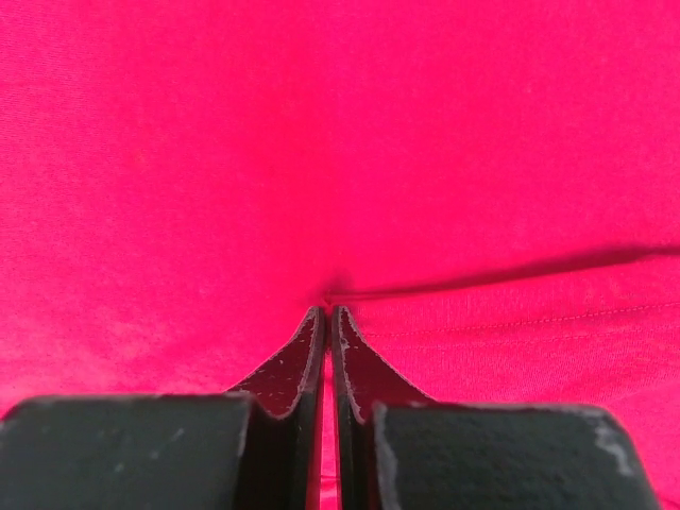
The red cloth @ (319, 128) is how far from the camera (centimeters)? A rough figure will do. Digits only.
13
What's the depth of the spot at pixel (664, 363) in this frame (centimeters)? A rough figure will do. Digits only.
16
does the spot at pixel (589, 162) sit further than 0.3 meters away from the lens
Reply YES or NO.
NO
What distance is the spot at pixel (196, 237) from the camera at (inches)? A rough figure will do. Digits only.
6
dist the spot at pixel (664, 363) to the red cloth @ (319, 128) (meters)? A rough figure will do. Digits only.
0.16
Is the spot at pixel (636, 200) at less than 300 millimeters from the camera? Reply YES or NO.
YES
